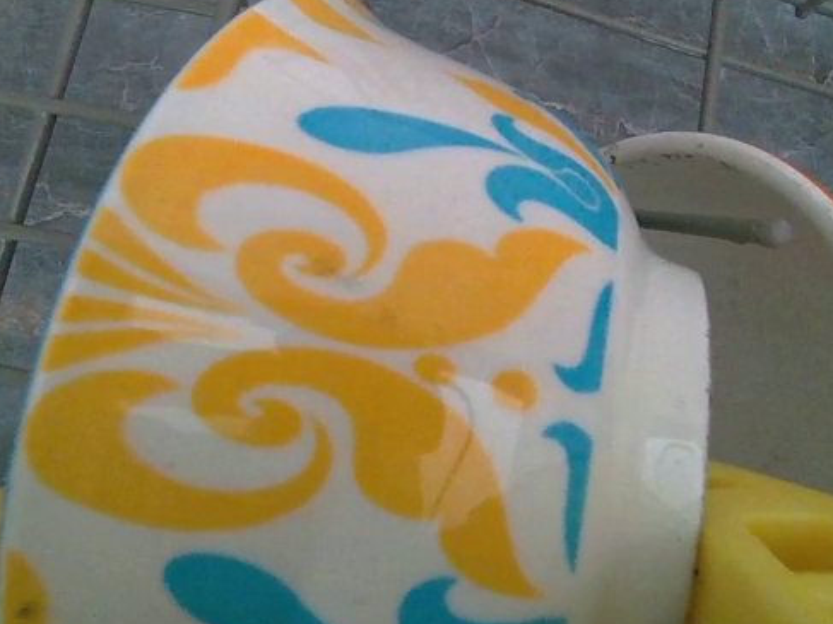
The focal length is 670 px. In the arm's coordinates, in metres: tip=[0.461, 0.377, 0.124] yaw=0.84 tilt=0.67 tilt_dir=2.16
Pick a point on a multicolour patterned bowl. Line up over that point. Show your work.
Multicolour patterned bowl: pixel (349, 337)
Spot straight below the gripper: (392, 479)
Offset right in the image ≈ -0.011 m
Offset up in the image ≈ 0.018 m
Image right, in the arm's axes = (cos(yaw), sin(yaw)) = (cos(0.84), sin(0.84)) = (0.667, 0.745)
Image up, in the arm's axes = (-sin(yaw), cos(yaw)) = (-0.745, 0.667)
Move = offset right × image right + offset up × image up = -0.011 × (0.667, 0.745) + 0.018 × (-0.745, 0.667) = (-0.021, 0.004) m
Target = tip + move = (0.461, 0.377) + (-0.021, 0.004) = (0.440, 0.381) m
Distance to move = √((-0.021)² + 0.004²) = 0.021 m
Lined up before the move (within 0.02 m)? 0.021 ≥ 0.02, so no
